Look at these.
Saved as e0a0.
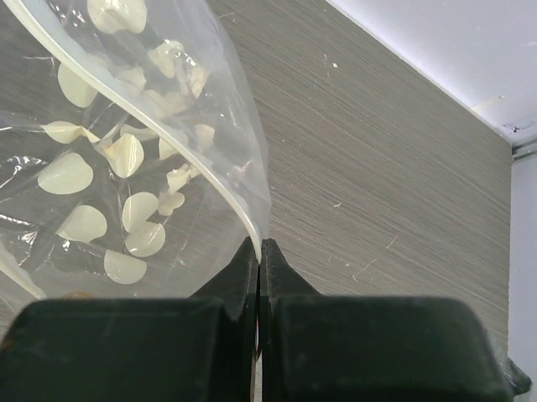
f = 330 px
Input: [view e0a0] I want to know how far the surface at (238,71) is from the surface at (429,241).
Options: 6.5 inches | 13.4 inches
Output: 13.4 inches
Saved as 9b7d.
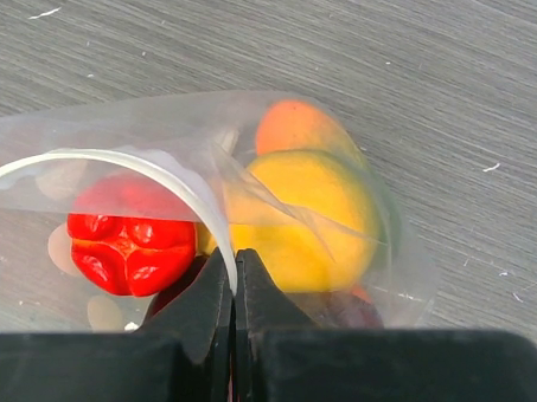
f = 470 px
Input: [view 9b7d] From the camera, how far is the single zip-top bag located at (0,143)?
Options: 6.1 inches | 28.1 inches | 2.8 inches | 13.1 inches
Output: 13.1 inches
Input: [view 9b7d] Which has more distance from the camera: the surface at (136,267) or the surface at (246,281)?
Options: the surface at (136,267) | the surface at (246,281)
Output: the surface at (136,267)
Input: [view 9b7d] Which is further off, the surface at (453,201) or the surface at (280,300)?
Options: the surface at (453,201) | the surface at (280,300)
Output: the surface at (453,201)
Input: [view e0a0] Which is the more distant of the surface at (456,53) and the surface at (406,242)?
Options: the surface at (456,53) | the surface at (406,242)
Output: the surface at (456,53)
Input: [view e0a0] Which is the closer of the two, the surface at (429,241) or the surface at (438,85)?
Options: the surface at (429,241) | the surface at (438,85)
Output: the surface at (429,241)
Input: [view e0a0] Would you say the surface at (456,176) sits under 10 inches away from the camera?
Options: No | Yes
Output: No
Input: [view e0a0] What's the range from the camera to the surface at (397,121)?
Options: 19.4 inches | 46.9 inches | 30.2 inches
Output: 19.4 inches
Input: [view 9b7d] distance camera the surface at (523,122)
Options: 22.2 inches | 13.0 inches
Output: 13.0 inches
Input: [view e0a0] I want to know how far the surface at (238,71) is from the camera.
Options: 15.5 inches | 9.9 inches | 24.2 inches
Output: 15.5 inches
